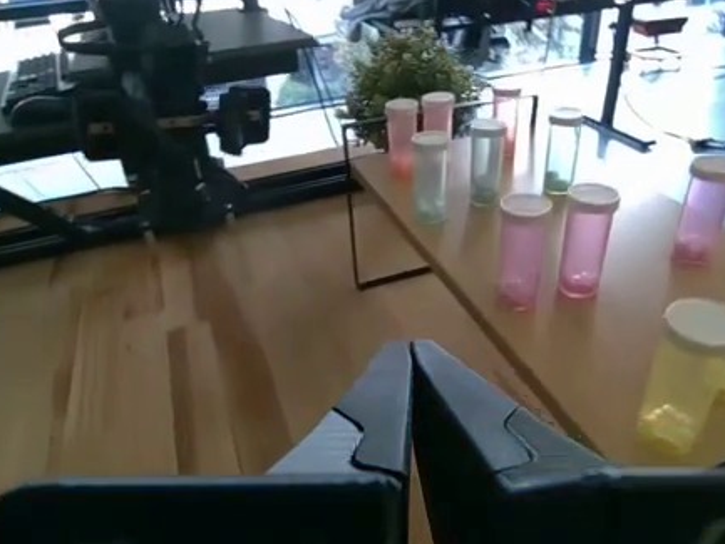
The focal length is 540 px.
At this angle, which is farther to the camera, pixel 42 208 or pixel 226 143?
pixel 42 208

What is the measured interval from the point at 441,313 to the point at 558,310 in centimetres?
24.2

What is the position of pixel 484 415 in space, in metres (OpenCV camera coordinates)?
(0.016, 0.019, 0.072)

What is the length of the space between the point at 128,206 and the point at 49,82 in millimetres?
508

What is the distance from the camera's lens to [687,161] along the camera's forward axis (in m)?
2.694

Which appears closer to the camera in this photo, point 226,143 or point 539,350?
point 539,350

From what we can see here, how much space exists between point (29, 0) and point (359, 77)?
10.281 feet

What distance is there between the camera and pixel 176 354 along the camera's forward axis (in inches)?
20.31

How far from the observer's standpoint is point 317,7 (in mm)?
3231

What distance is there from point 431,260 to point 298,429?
178mm

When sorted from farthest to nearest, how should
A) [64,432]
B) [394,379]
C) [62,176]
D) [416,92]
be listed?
[62,176] > [416,92] > [64,432] > [394,379]

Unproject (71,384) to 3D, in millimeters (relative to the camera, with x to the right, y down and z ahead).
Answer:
(-264, 102, 490)

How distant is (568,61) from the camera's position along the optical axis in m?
3.748

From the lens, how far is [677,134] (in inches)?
116.42

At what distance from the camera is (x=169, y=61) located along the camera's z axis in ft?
1.716

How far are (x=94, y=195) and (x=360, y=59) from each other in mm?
461

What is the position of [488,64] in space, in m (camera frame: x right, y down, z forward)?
(0.843, -1.394, 3.610)

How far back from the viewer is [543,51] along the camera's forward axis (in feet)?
12.079

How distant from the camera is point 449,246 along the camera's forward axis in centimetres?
36.6

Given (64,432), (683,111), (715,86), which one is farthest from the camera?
(715,86)

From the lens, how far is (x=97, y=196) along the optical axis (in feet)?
2.695

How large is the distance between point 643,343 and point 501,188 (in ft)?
0.632

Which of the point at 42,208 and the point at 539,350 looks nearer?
the point at 539,350
